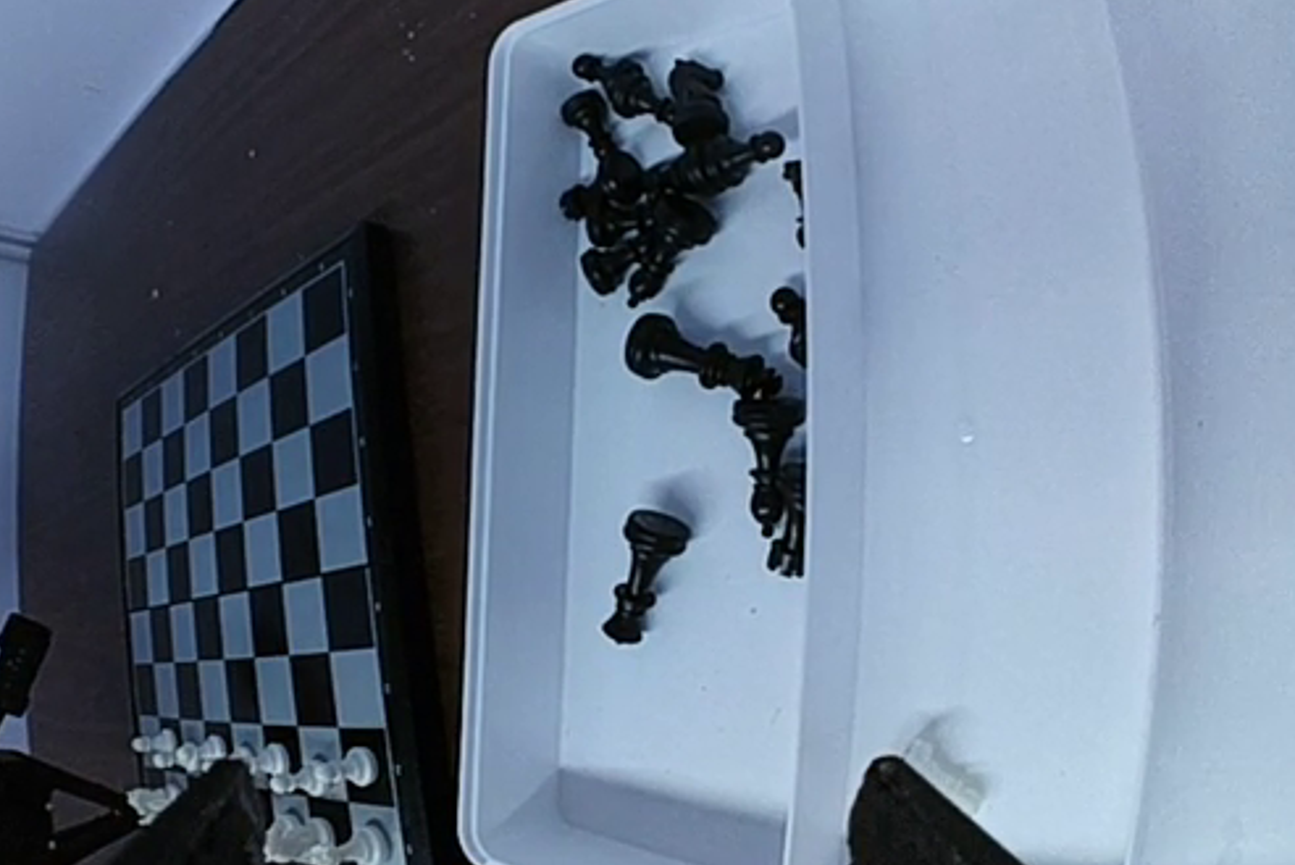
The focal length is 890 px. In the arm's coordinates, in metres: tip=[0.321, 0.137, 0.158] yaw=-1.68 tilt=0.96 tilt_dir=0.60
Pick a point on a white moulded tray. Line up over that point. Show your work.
White moulded tray: pixel (1059, 69)
Going straight down, the gripper lands at: (961, 664)
Error right in the picture ≈ 0.048 m
Error up in the picture ≈ 0.144 m
Picture right, in the arm's axes = (cos(yaw), sin(yaw)) = (cos(-1.68), sin(-1.68)) = (-0.109, -0.994)
Picture up, in the arm's axes = (-sin(yaw), cos(yaw)) = (0.994, -0.109)
Move = error right * picture right + error up * picture up = 0.048 * (-0.109, -0.994) + 0.144 * (0.994, -0.109) = (0.138, -0.063) m
Goal = tip + move = (0.321, 0.137) + (0.138, -0.063) = (0.459, 0.074) m
Distance to move = sqrt(0.138^2 + (-0.063)^2) = 0.152 m
Lined up already (within 0.02 m)? 0.152 >= 0.02, so no
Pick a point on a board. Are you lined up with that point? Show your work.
Board: pixel (271, 537)
Going straight down, the gripper lands at: (961, 664)
Error right in the picture ≈ -0.289 m
Error up in the picture ≈ 0.044 m
Picture right, in the arm's axes = (cos(yaw), sin(yaw)) = (cos(-1.68), sin(-1.68)) = (-0.109, -0.994)
Picture up, in the arm's axes = (-sin(yaw), cos(yaw)) = (0.994, -0.109)
Move = error right * picture right + error up * picture up = -0.289 * (-0.109, -0.994) + 0.044 * (0.994, -0.109) = (0.075, 0.282) m
Goal = tip + move = (0.321, 0.137) + (0.075, 0.282) = (0.396, 0.419) m
Distance to move = sqrt(0.075^2 + 0.282^2) = 0.292 m
Lined up (within 0.02 m)? 0.292 >= 0.02, so no
